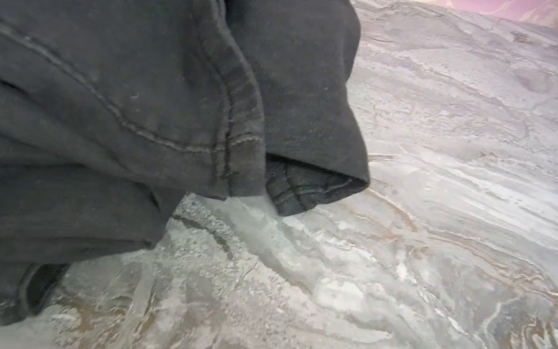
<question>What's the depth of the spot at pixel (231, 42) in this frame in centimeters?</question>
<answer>14.5 cm.</answer>
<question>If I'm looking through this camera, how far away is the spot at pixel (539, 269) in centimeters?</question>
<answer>20.3 cm.</answer>
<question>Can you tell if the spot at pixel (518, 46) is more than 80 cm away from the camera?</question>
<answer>No.</answer>
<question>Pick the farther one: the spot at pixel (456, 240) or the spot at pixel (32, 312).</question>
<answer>The spot at pixel (456, 240).</answer>
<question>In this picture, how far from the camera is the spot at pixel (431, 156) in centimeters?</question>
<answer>24.3 cm.</answer>
